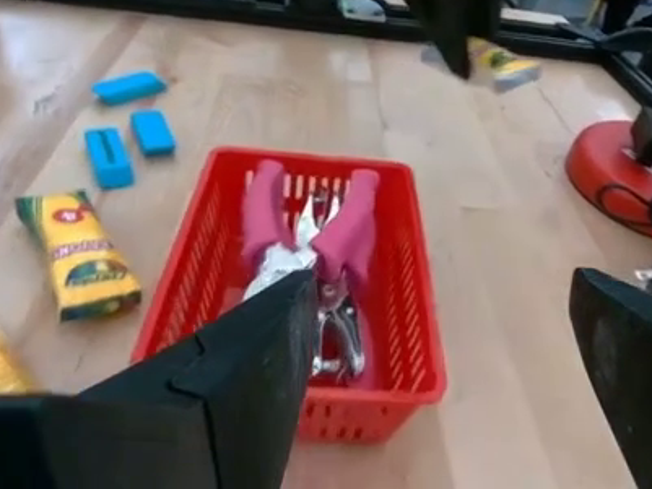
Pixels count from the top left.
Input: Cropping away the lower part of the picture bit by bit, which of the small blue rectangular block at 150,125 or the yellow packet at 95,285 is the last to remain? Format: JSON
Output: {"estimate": "the small blue rectangular block"}
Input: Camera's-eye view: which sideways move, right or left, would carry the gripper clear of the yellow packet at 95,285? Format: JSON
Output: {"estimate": "right"}
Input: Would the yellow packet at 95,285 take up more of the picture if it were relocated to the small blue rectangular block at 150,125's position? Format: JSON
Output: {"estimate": "no"}
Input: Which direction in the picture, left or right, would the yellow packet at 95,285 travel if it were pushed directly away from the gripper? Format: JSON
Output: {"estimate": "left"}
